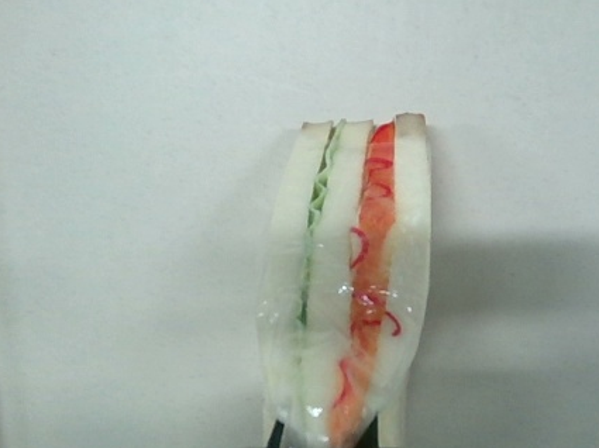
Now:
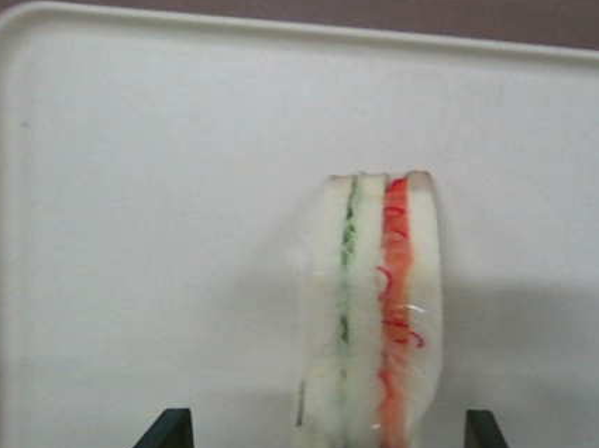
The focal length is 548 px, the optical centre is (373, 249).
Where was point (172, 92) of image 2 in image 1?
[139, 7]
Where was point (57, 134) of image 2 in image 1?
[11, 72]
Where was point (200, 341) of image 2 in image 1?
[205, 300]
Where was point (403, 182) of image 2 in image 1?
moved
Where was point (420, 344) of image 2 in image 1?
moved
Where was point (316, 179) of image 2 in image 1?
[320, 96]
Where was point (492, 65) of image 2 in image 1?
out of view
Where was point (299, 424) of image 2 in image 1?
moved
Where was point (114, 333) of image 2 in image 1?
[106, 299]
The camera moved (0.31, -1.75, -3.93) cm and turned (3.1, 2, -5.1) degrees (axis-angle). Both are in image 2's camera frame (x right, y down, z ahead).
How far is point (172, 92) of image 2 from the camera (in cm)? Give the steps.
In image 1: (139, 7)
Lens distortion: small
Without the rotation = (139, 7) rotated by (-3.1, -2, 5.1) degrees = (143, 18)
Parallax in y = 18 - 92 = -74 px
Pixels from centre = 18 - 249 = -231 px
Depth = (focal length × move down - pixels from centre × move ahead) / parallax = (548 × (-1.75) - (-231) × (-3.93)) / (-74) = (-959 - 907.83) / (-74) = -1866.83 / (-74) = 25.2 cm
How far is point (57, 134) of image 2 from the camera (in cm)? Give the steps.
In image 1: (11, 72)
Lens distortion: small
Without the rotation = (11, 72) rotated by (-3.1, -2, 5.1) degrees = (6, 68)
Parallax in y = 68 - 134 = -66 px
Pixels from centre = 68 - 249 = -181 px
Depth = (focal length × move down - pixels from centre × move ahead) / parallax = (548 × (-1.75) - (-181) × (-3.93)) / (-66) = (-959 - 711.33) / (-66) = -1670.33 / (-66) = 25.3 cm
